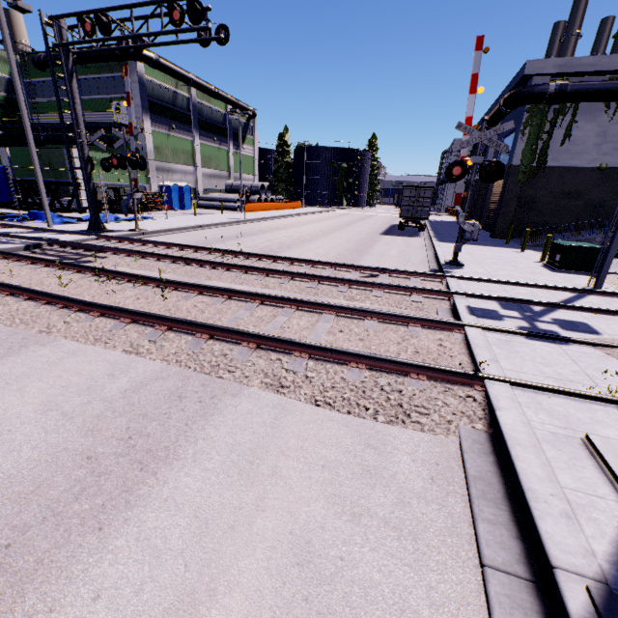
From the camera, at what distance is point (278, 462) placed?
327 cm

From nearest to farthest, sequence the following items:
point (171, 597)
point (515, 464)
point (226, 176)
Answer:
point (171, 597)
point (515, 464)
point (226, 176)

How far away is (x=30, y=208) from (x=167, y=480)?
33.1m

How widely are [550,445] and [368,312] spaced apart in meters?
3.99

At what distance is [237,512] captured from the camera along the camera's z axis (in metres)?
2.74

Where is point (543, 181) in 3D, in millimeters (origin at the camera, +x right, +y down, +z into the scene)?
(16009, -8747, 21125)

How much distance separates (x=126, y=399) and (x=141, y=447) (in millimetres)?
1000

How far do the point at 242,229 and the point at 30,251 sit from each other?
12747mm

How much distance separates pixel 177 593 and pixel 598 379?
5939 millimetres

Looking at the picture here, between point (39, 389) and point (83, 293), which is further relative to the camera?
point (83, 293)

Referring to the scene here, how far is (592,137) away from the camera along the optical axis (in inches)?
774

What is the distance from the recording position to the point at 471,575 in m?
2.36

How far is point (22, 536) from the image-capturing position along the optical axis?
247cm

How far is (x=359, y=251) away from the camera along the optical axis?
52.5ft

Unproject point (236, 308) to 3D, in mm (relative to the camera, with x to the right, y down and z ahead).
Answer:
(-1696, -11, 7188)

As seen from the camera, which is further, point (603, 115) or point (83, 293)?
point (603, 115)

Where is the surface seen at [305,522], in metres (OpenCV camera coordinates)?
(-0.03, 1.85, 2.68)

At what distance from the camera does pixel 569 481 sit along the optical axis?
2.90m

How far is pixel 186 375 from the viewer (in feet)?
15.4

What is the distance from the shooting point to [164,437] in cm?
351

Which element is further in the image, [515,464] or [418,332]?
[418,332]

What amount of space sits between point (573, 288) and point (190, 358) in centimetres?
1092

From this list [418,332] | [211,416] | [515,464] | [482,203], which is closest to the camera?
[515,464]
